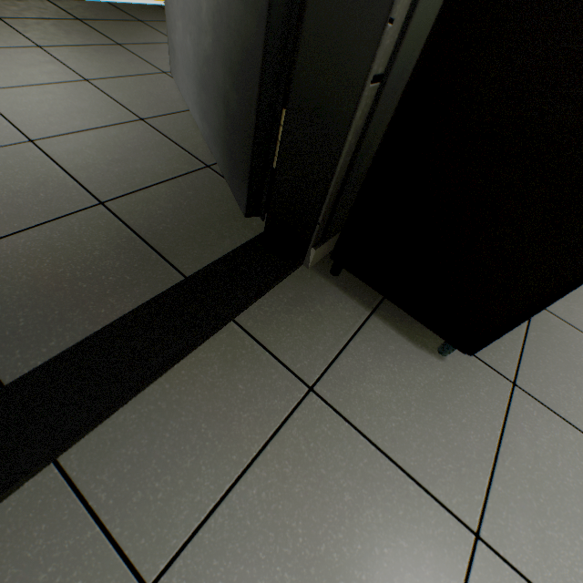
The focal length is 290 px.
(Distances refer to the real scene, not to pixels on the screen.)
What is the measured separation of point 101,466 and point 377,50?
1.04 m

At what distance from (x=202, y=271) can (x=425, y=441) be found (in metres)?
0.82

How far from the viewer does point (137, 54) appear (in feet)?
6.65

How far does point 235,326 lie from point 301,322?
212 millimetres

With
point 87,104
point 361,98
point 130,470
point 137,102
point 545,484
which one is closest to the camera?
point 130,470

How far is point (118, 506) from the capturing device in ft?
1.90

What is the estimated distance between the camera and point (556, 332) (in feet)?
3.87

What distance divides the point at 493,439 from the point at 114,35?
327cm

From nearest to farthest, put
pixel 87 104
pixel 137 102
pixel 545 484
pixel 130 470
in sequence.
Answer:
pixel 130 470
pixel 545 484
pixel 87 104
pixel 137 102

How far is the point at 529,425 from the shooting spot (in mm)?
889

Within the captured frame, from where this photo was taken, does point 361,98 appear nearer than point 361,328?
Yes

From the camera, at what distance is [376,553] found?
621mm

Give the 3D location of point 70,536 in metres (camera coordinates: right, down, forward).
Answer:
(-0.41, 0.46, 0.54)

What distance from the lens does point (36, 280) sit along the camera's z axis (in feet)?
2.75

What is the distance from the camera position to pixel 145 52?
6.82 feet

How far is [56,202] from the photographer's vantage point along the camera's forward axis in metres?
1.03

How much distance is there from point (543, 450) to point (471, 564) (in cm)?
42

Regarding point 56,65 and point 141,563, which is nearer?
point 141,563

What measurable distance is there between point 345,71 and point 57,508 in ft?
3.55

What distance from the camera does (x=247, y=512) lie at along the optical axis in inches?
24.3

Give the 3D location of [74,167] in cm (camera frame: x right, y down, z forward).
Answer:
(-87, -50, 117)

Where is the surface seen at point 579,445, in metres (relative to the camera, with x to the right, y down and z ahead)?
(0.87, 0.47, 0.88)

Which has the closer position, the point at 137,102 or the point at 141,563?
the point at 141,563
